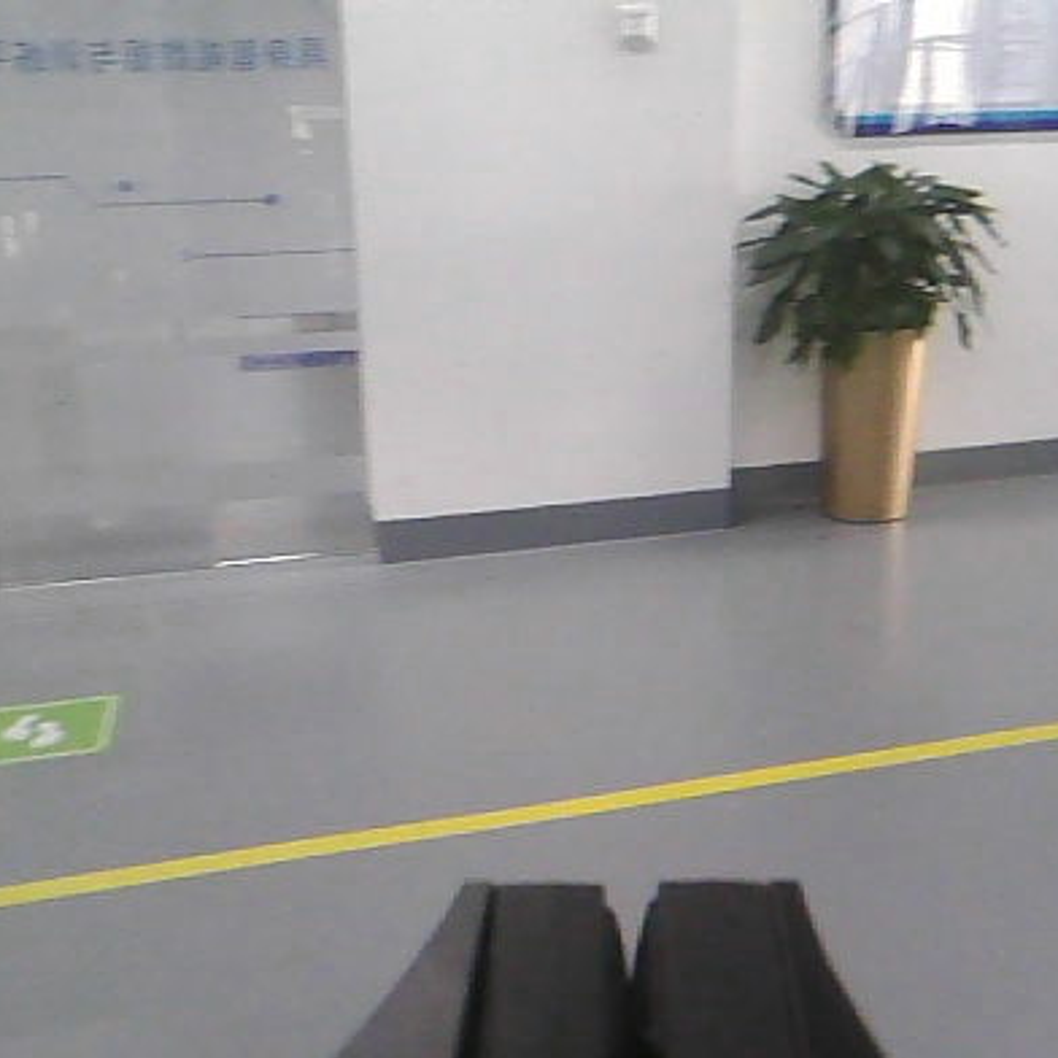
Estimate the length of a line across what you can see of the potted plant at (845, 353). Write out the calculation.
Physical span ≈ 77.2 cm
Edges: (823, 460), (884, 166)
Span in pixels = √((884 − 823)² + (460 − 166)²) = 300 px
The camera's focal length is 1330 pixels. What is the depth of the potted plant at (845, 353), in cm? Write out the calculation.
Depth = focal length × physical span ÷ span in pixels = 1330 × 77.2 ÷ 300 = 342.3 cm
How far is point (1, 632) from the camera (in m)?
2.920
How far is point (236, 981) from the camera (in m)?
1.661
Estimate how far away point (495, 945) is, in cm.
11.5
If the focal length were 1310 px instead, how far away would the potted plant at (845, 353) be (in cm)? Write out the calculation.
Depth = focal length × physical span ÷ span in pixels = 1310 × 77.2 ÷ 300 = 337.1 cm
